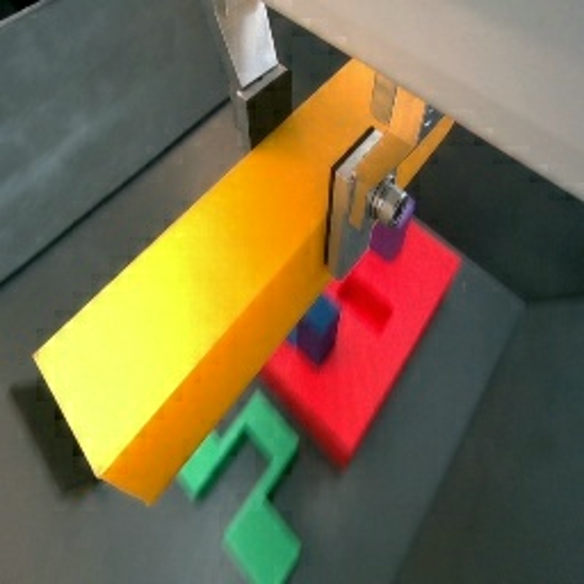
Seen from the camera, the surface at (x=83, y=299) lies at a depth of 19 inches.
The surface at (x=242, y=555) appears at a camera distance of 13 inches.
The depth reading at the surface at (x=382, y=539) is 14 inches.
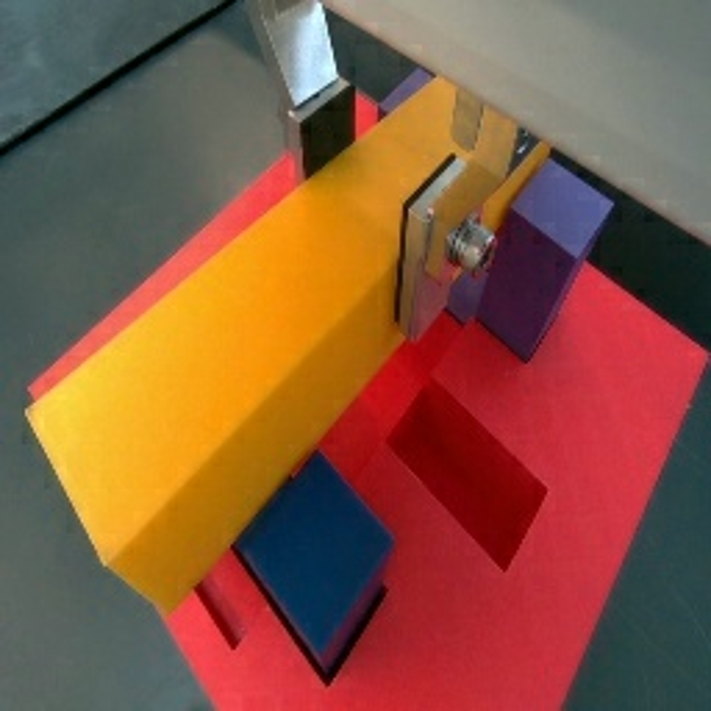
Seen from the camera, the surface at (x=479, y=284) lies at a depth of 9 inches.
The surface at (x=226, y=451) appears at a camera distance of 4 inches.
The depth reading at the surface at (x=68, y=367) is 8 inches.
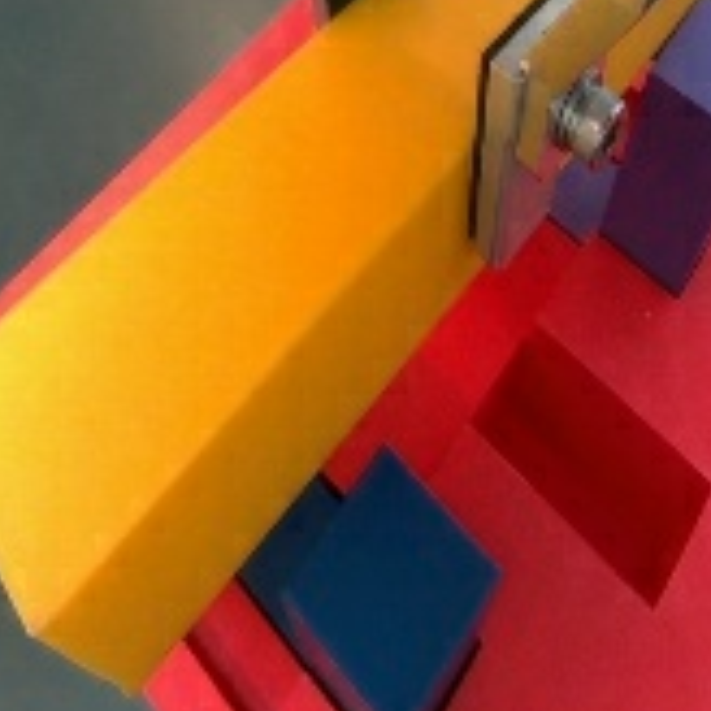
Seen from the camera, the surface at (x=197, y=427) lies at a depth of 4 inches.
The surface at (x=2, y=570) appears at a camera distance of 4 inches.
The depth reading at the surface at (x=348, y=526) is 5 inches.
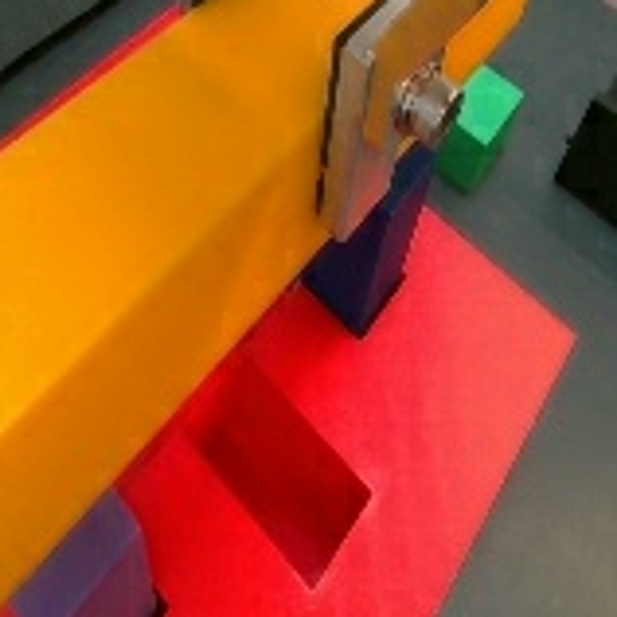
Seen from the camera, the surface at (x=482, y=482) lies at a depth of 9 inches.
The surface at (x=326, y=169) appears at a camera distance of 5 inches.
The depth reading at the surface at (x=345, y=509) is 9 inches.
